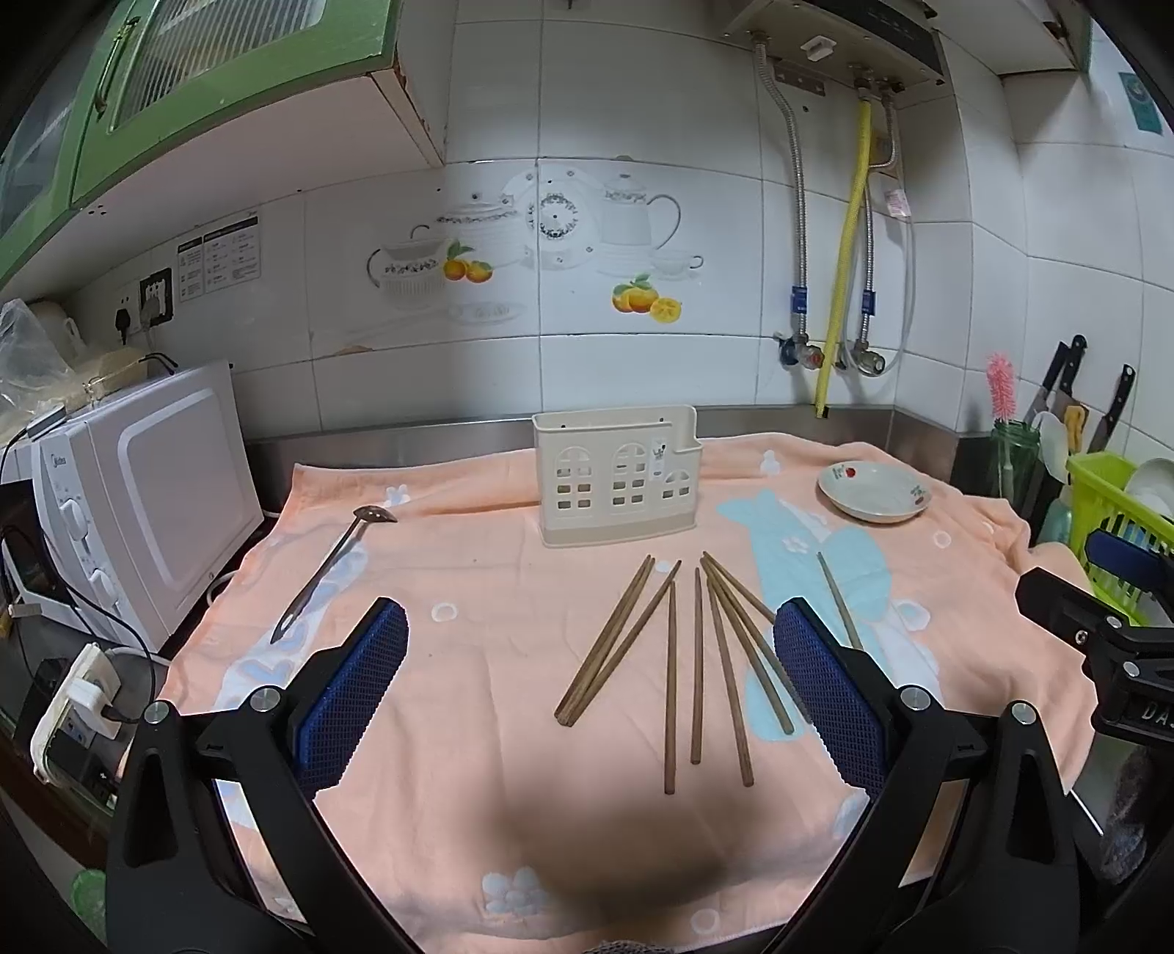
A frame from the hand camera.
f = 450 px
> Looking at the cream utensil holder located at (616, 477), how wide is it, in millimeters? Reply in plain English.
Around 188 mm, I'd say.
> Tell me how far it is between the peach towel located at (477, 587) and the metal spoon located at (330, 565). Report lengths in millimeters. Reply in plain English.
177 mm or so.
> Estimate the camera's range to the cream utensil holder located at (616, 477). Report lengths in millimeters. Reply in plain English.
496 mm, roughly.
